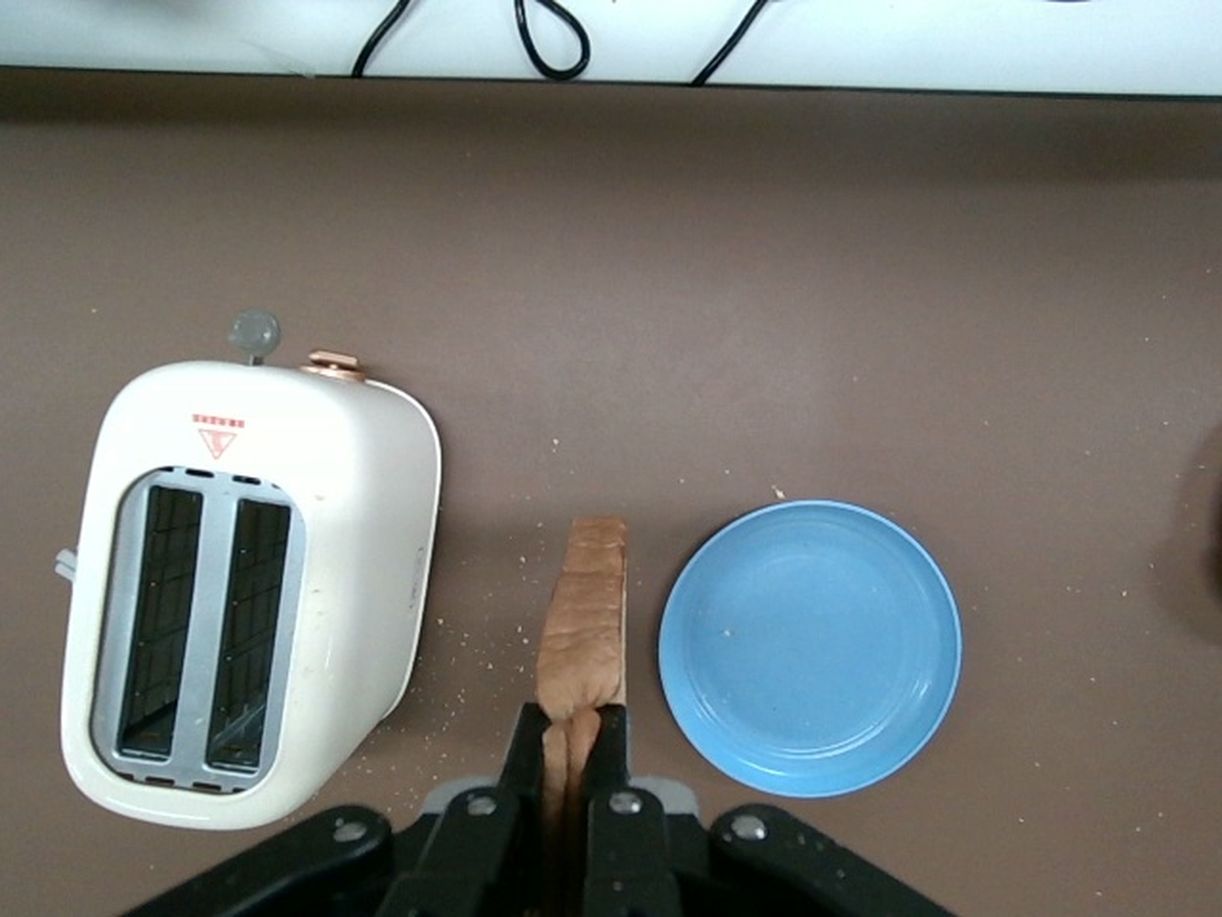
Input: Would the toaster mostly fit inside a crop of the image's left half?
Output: Yes.
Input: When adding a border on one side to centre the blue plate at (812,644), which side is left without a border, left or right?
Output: Left.
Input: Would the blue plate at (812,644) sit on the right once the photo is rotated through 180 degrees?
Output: No.
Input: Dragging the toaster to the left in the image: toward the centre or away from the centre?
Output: Away from the centre.
